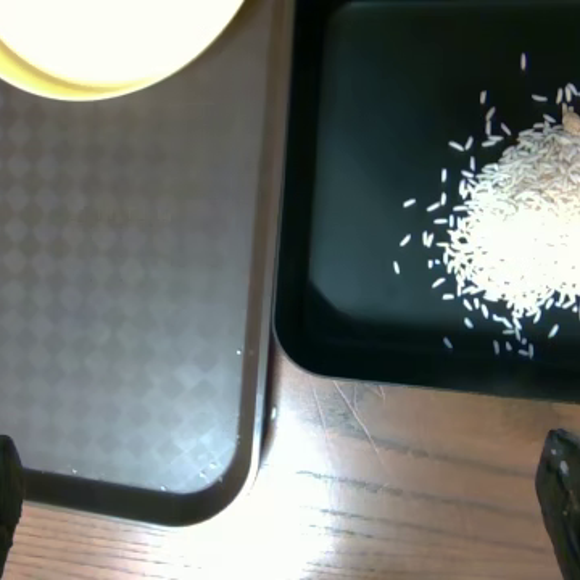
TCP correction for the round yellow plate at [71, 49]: left: 10.6 cm; up: 7.2 cm
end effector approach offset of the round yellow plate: 23.0 cm
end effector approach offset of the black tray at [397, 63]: 20.2 cm
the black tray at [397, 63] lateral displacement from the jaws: right: 6.0 cm
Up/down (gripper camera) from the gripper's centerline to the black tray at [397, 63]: up
